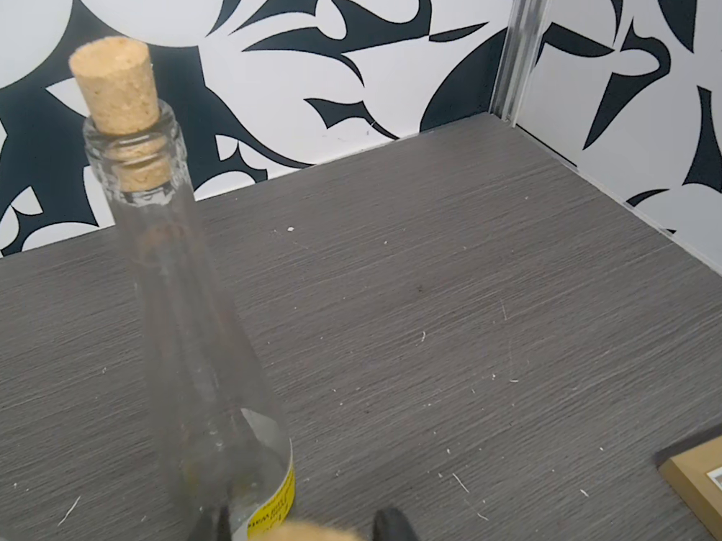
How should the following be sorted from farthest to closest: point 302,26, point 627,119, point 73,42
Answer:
point 627,119
point 302,26
point 73,42

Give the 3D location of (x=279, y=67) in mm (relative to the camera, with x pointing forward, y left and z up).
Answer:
(610, 107, 244)

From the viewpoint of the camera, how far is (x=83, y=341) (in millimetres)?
463

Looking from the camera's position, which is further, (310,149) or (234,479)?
(310,149)

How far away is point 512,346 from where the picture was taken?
19.62 inches

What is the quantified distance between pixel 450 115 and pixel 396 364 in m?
0.47

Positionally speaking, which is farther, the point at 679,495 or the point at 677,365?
the point at 677,365

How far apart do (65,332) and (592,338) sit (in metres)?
0.53

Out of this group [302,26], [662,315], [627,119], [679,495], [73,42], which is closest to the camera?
[679,495]

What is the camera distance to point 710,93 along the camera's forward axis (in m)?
0.59

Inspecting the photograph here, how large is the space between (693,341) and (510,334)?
170mm

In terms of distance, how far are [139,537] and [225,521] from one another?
1.061 ft

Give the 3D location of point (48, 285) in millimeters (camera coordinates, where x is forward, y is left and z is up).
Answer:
(509, 359, -16)

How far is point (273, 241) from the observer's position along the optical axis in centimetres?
58.0

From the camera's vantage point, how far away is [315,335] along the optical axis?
49.0cm

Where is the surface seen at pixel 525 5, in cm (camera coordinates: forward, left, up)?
(73.2, -22.8, 35.7)

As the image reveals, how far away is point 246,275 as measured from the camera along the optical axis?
540mm

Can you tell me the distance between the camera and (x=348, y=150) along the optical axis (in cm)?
74.0

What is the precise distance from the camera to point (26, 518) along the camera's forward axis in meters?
0.35

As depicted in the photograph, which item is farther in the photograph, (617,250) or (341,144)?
(341,144)

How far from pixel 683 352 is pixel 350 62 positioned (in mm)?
486

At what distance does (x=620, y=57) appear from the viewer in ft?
2.19

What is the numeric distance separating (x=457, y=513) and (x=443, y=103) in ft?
1.91
